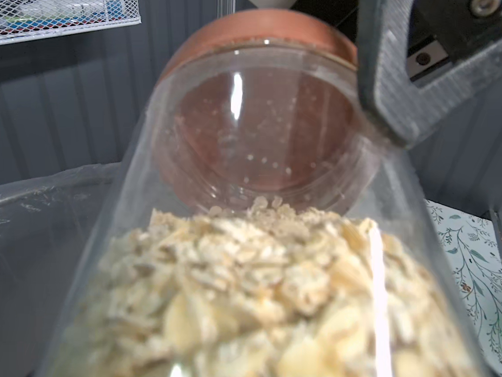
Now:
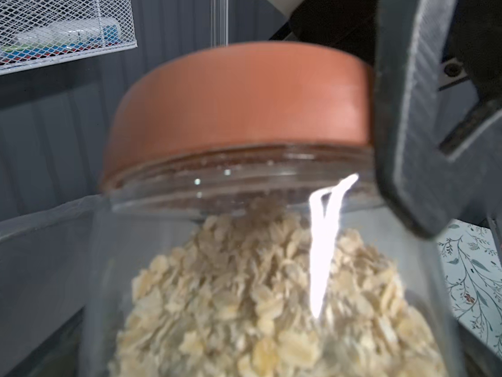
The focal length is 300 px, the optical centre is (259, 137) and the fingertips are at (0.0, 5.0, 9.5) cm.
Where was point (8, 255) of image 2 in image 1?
[8, 218]
